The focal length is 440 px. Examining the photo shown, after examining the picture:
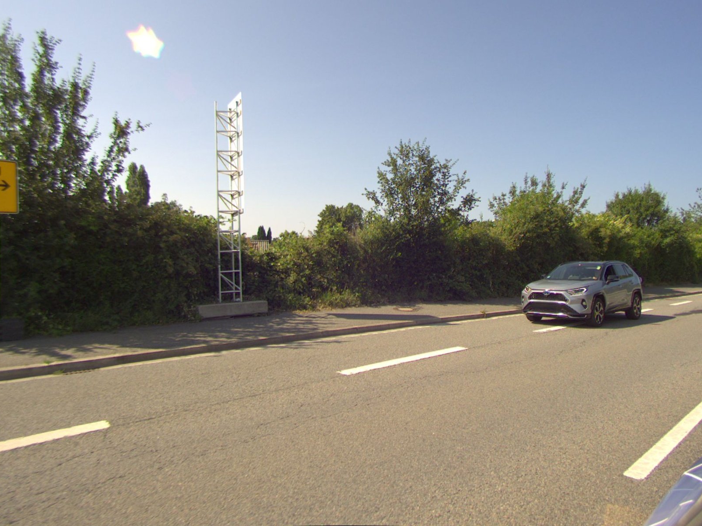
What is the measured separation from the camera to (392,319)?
11.3 metres

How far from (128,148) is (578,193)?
1991cm

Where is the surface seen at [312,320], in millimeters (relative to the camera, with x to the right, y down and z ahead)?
(-950, 1355, 10770)

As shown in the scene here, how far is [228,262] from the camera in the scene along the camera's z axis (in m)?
11.9

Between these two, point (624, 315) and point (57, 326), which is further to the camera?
point (624, 315)

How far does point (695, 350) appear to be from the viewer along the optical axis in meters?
7.60

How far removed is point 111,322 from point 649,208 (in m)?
34.0

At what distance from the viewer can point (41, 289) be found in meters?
8.91

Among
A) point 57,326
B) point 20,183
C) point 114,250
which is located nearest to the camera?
point 20,183

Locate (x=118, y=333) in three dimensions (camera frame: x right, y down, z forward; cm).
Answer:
(-463, 136, 867)

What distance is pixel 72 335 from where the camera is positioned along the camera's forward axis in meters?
8.31

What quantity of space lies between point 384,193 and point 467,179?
296 cm

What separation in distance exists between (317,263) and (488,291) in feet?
24.5

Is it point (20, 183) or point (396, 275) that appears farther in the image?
point (396, 275)

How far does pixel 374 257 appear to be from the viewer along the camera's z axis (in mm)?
14717

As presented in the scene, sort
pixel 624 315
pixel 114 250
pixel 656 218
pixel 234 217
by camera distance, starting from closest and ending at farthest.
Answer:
1. pixel 114 250
2. pixel 234 217
3. pixel 624 315
4. pixel 656 218

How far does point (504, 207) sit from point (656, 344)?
14833mm

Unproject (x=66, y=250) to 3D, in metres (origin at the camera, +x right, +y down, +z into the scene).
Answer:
(-5.89, -0.26, 8.98)

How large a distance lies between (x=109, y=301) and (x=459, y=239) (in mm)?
12297

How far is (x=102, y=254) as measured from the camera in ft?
30.8

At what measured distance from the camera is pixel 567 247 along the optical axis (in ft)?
70.1

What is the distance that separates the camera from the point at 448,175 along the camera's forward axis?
15.9m

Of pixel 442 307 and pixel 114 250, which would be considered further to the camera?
pixel 442 307
